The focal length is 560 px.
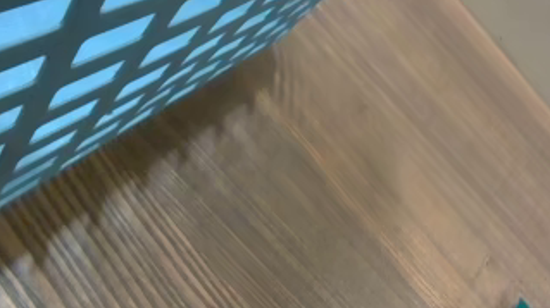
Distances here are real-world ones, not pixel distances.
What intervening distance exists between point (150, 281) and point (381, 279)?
168 millimetres

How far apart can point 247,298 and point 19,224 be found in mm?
130

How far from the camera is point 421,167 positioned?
473 millimetres

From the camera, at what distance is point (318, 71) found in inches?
18.18

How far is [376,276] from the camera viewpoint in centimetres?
38.4

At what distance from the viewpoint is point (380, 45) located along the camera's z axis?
0.531m

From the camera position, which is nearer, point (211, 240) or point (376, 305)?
point (211, 240)

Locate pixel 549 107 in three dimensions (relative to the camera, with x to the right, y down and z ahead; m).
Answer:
(0.321, -0.054, 0.662)

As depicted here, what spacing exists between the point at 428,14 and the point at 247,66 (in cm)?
27.8

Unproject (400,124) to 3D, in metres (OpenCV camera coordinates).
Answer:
(0.108, -0.024, 0.487)

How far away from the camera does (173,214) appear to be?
1.063ft

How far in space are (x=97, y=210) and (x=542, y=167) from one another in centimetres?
47.0

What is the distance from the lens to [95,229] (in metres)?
0.295

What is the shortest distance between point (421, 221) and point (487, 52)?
0.954ft

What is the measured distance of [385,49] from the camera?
0.532 meters

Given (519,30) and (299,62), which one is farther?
(519,30)

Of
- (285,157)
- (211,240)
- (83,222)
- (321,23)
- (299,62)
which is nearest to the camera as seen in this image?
(83,222)

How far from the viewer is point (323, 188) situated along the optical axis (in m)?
0.399

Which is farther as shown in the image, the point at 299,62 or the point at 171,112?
the point at 299,62

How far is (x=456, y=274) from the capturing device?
0.430 meters

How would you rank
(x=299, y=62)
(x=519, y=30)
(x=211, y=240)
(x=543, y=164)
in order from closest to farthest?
(x=211, y=240) < (x=299, y=62) < (x=543, y=164) < (x=519, y=30)

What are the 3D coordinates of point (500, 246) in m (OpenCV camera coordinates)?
(0.195, 0.081, 0.478)

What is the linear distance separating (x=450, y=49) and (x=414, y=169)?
193mm
